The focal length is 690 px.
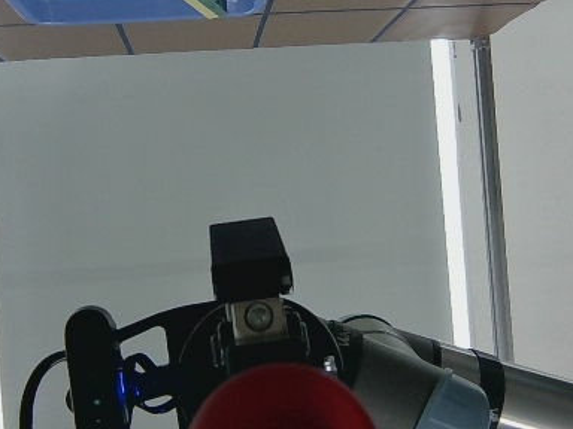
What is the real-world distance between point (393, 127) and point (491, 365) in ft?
6.529

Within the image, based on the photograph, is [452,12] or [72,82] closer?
[452,12]

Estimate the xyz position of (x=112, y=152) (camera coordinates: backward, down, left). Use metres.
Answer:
(-2.397, -0.214, 0.601)

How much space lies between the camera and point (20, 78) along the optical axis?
2.358m

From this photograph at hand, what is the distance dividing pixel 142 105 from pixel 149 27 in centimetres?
127.4

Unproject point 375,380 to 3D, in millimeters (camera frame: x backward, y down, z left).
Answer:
(-433, 104, -55)

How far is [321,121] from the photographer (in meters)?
2.482

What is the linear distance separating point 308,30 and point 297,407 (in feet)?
3.880

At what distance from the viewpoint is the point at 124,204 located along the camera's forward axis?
2.408m

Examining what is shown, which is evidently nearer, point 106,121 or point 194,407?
point 194,407

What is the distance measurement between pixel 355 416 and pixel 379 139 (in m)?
2.407

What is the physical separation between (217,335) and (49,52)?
3.607 feet

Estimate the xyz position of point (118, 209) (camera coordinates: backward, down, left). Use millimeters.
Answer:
(-2406, -18, 583)

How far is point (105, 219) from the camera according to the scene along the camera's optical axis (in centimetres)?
240.3

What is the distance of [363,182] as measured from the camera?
250.8 cm

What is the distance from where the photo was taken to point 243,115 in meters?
2.448

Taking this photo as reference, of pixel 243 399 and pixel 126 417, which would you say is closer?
pixel 243 399

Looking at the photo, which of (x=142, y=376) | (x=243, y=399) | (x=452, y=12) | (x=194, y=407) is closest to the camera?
(x=243, y=399)

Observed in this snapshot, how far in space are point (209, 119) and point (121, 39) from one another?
1.212 meters

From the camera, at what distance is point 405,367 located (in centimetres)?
44.6

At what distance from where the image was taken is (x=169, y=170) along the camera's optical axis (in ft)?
7.947

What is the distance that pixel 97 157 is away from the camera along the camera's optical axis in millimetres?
2392

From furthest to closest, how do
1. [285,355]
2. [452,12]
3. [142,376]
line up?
[452,12]
[142,376]
[285,355]
